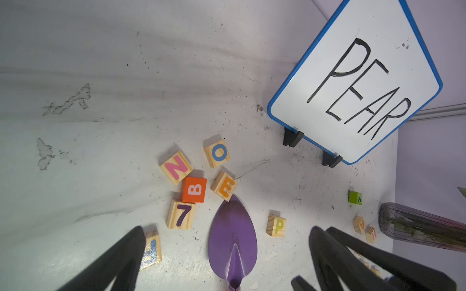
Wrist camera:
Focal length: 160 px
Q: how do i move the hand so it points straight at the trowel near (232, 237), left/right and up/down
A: 0.004m right and 0.124m down
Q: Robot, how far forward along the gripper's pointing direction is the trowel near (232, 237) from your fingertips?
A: 0.086m
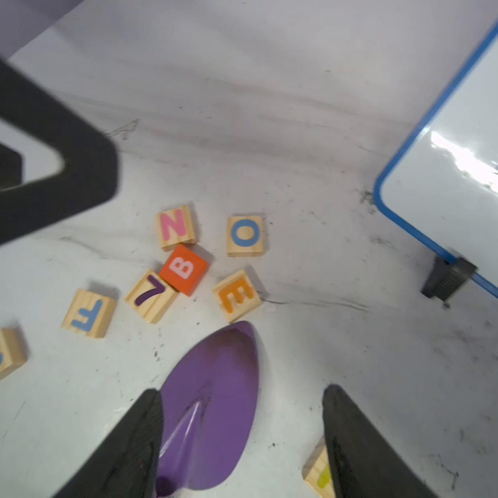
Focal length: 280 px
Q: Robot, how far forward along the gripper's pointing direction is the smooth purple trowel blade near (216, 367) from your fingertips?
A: 0.078m
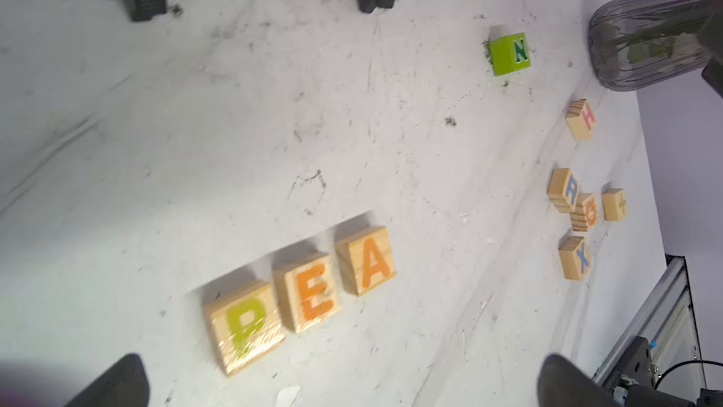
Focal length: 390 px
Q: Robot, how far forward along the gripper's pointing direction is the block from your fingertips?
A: 0.112m
